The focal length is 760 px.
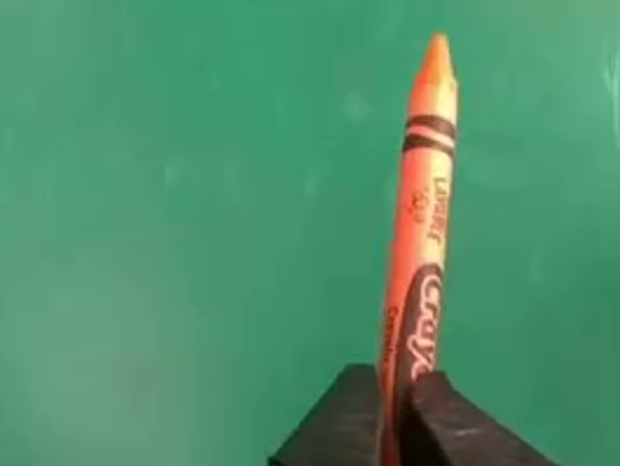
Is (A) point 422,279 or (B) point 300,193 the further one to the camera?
(B) point 300,193

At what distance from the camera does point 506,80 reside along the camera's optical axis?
0.189 m

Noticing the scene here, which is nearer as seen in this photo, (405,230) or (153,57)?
(405,230)

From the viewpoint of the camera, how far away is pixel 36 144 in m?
0.175

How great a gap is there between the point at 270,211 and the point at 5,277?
0.193 feet

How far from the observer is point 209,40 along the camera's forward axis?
7.33 inches

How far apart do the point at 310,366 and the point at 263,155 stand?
1.96 inches

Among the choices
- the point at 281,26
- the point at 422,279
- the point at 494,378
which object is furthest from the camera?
the point at 281,26

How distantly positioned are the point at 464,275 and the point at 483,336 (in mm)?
14

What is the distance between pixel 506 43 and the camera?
0.193 metres

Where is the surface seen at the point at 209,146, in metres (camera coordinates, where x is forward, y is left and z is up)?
(0.178, 0.023, 0.020)

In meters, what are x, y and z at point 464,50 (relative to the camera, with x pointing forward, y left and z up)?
(0.191, -0.038, 0.045)

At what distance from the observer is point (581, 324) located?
17.2 cm

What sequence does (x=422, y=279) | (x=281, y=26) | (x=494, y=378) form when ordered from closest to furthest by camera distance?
1. (x=422, y=279)
2. (x=494, y=378)
3. (x=281, y=26)

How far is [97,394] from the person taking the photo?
0.524 ft

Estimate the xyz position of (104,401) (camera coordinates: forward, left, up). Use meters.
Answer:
(0.160, 0.043, -0.035)

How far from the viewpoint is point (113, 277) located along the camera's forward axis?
168 millimetres

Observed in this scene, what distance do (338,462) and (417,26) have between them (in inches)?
5.54

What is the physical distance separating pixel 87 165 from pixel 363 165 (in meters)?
0.063

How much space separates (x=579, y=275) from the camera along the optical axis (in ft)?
0.577

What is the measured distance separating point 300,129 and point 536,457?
11.8 centimetres

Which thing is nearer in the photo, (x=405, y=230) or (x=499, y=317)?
(x=405, y=230)

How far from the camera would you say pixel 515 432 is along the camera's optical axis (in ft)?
0.538
